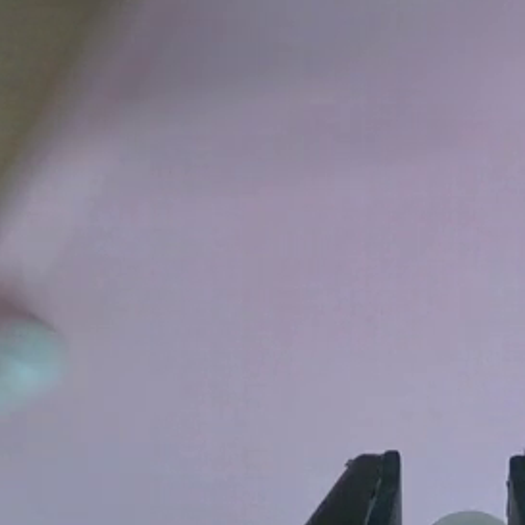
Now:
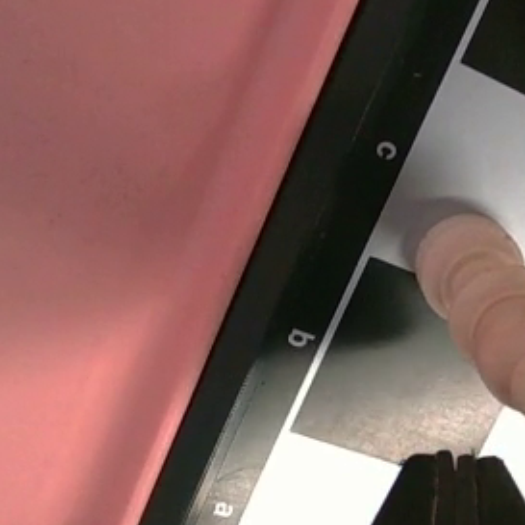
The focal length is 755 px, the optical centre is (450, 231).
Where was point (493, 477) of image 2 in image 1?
on the gripper
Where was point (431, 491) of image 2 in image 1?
on the gripper
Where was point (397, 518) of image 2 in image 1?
on the gripper
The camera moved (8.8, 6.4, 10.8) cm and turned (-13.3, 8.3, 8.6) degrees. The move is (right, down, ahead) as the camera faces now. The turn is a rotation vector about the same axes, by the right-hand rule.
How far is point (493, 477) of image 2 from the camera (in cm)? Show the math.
Match in image 1: it moves with the camera, so can't triangulate
Estimated depth ~ 8.3 cm
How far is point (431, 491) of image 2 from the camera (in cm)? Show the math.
Match in image 1: it moves with the camera, so can't triangulate
Estimated depth ~ 8.0 cm
